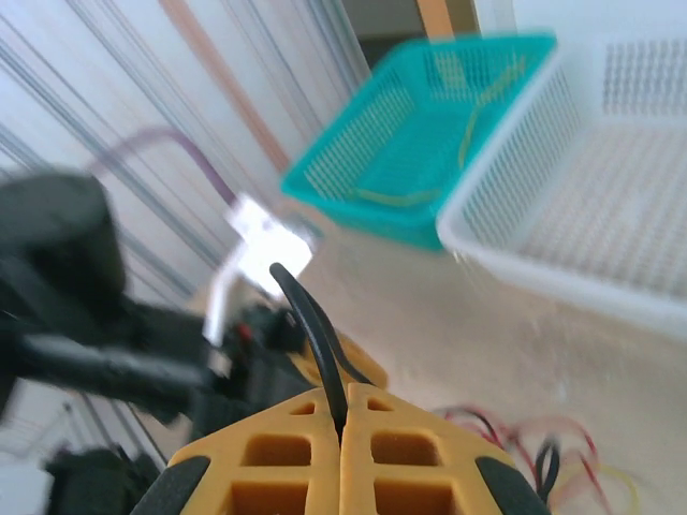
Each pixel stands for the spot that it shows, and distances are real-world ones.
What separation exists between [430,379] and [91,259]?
350 mm

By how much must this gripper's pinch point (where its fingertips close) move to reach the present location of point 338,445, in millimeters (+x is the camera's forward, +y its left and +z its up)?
(-26, 1, 3)

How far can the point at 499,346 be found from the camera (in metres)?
0.430

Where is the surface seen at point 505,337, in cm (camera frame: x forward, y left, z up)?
(43.2, -16.8, -8.5)

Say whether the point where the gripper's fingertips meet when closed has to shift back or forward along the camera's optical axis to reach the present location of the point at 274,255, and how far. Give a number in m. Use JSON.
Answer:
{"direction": "forward", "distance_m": 0.123}

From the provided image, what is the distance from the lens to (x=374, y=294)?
0.542m

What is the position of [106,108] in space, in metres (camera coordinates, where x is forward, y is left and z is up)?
(0.600, 0.335, 0.209)

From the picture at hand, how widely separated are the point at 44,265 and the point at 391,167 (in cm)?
56.2

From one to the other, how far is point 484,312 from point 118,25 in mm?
613

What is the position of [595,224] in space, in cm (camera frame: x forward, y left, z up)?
(45.9, -27.8, 3.3)

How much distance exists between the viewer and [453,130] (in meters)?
0.668

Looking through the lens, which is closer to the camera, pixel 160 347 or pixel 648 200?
pixel 160 347

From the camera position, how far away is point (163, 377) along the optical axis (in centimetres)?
21.3

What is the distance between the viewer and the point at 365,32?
2.880 m

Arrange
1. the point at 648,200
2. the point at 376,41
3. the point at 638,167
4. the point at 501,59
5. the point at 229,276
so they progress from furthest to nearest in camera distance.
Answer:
the point at 376,41 > the point at 501,59 > the point at 638,167 > the point at 648,200 > the point at 229,276

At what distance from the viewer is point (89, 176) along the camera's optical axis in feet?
0.675

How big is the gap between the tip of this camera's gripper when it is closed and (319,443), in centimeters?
2.6

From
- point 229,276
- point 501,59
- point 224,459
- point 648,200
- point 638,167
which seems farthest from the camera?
point 501,59

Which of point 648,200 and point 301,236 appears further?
point 648,200

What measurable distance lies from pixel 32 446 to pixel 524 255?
0.762 m

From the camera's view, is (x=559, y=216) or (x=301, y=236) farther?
(x=559, y=216)

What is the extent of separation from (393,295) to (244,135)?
425 mm

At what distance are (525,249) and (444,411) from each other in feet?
0.666

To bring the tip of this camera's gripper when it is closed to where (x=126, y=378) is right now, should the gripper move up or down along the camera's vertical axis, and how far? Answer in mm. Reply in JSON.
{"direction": "down", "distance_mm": 29}

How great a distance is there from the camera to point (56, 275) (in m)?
0.178

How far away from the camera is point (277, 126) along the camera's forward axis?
31.38 inches

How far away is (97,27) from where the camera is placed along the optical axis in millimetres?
565
